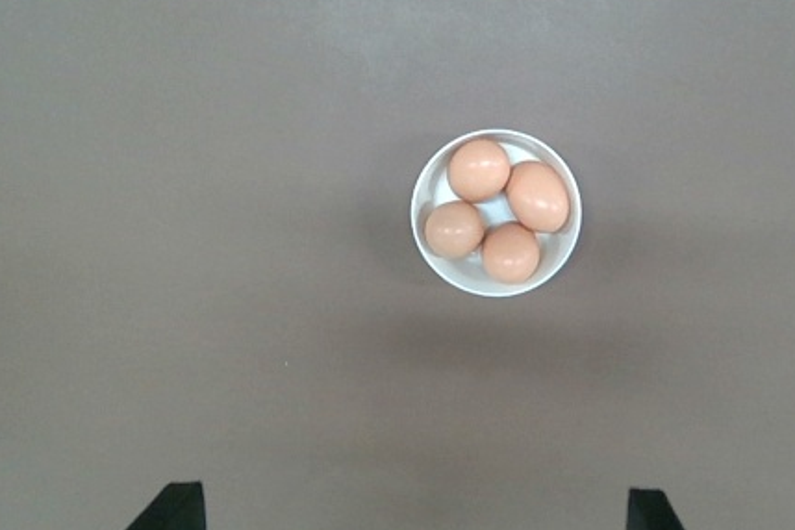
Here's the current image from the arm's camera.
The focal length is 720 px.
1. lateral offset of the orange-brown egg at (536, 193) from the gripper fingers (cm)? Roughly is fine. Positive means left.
-6
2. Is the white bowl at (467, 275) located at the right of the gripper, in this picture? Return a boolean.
true
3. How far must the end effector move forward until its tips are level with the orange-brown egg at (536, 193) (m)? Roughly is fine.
0.35
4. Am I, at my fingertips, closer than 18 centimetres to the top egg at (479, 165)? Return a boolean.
false
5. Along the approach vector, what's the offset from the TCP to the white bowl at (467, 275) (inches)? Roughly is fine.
14
